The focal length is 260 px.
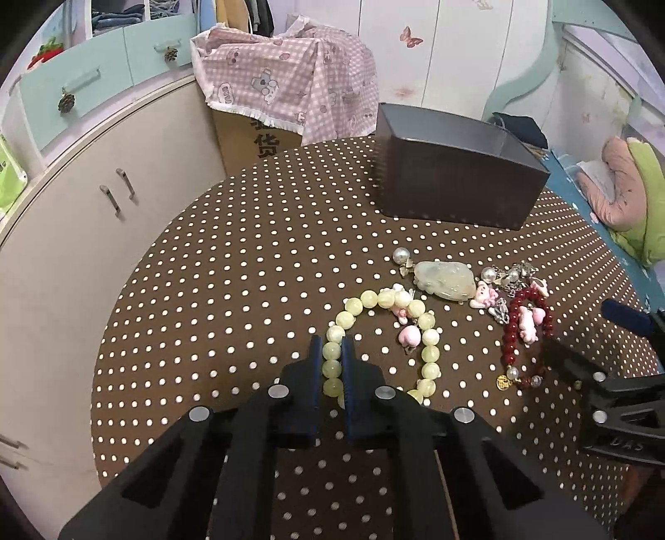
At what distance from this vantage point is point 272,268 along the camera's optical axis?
167 mm

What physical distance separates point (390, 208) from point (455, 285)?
8.0 cm

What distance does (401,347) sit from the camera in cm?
13.5

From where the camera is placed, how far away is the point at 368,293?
5.82 inches

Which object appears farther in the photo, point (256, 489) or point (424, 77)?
point (424, 77)

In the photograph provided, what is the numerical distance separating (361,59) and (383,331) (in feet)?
3.949

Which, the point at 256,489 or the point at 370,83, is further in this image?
the point at 370,83

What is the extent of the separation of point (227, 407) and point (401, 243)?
155 mm

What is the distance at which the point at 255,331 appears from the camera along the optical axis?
0.460 feet

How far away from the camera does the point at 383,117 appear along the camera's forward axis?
0.584ft

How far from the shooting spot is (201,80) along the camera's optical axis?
596 mm

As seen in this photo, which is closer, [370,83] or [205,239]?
[205,239]

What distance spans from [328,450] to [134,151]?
2.636 feet

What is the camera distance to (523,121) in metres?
0.902

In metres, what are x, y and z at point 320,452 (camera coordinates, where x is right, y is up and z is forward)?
(-0.006, -0.083, 0.103)

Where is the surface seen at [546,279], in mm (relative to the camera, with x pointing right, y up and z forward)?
(182, -1, 165)

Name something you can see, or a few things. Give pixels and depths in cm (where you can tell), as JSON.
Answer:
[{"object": "dark box", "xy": [453, 183], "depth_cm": 16.6}, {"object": "pale green bracelet", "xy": [428, 353]}]

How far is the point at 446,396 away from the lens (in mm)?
118
